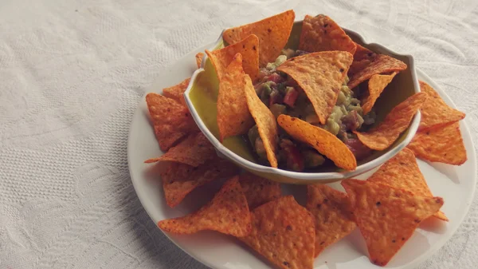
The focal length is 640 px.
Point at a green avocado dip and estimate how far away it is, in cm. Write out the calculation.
Location: (304, 110)
Edges: (255, 88), (370, 152)
Size in pixels = √((370 - 255)² + (152 - 88)²) = 132 px
Physical size ≈ 8.4 cm
Depth = focal length · physical size / size in pixels = 640 · 8.4 / 132 = 40.7 cm
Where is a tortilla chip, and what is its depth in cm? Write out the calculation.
Location: (216, 214)
Edges: (163, 230), (246, 204)
Size in pixels = √((246 - 163)² + (230 - 204)²) = 87 px
Physical size ≈ 5.2 cm
Depth = focal length · physical size / size in pixels = 640 · 5.2 / 87 = 38.3 cm
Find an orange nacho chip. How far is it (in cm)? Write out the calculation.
Location: (387, 215)
Edges: (350, 203), (417, 226)
Size in pixels = √((417 - 350)² + (226 - 203)²) = 71 px
Physical size ≈ 4.2 cm
Depth = focal length · physical size / size in pixels = 640 · 4.2 / 71 = 37.9 cm
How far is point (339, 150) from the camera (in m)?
0.373
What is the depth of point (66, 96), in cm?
52.2
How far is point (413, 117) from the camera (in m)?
0.400
